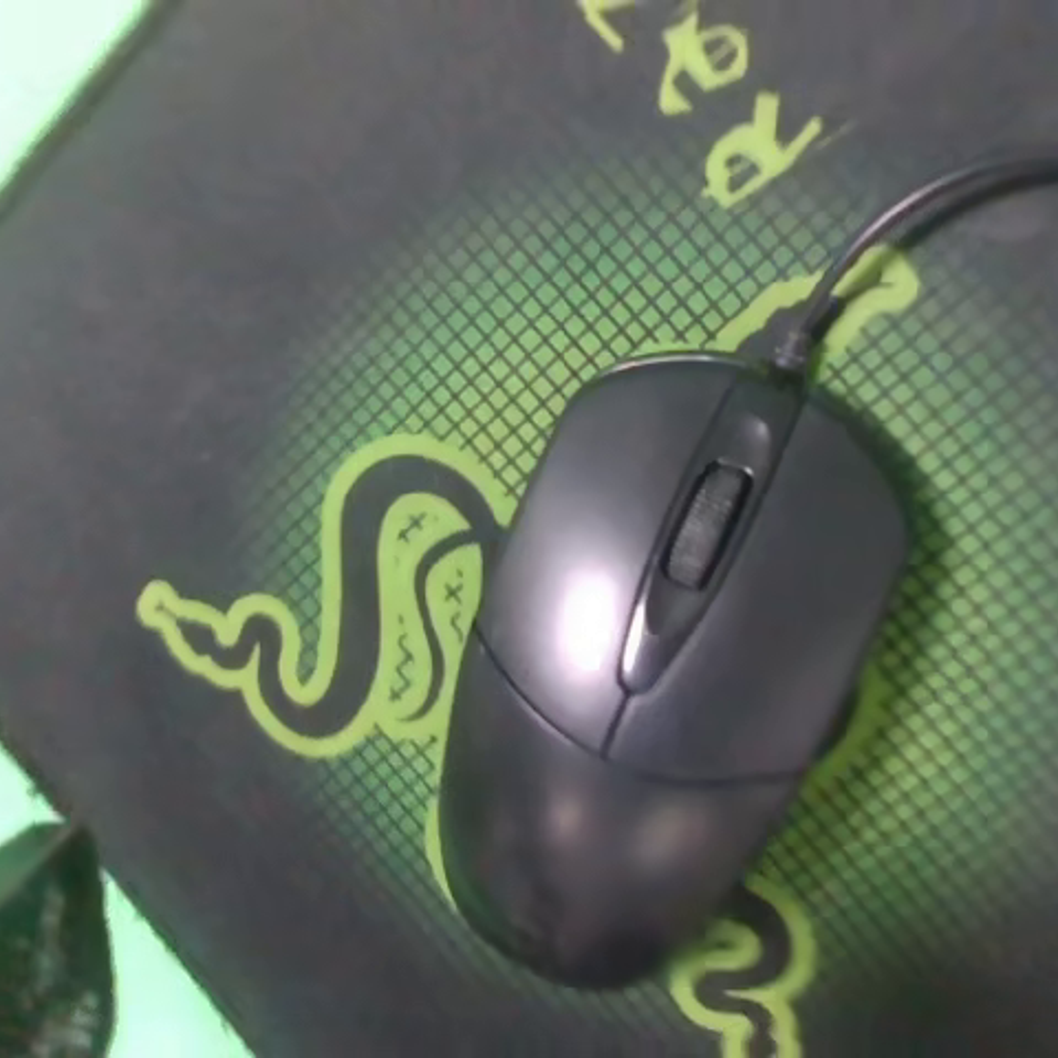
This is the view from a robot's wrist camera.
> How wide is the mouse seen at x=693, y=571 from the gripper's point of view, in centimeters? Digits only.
5.7
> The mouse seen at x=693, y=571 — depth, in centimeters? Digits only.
19.7
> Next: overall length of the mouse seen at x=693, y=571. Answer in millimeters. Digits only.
104
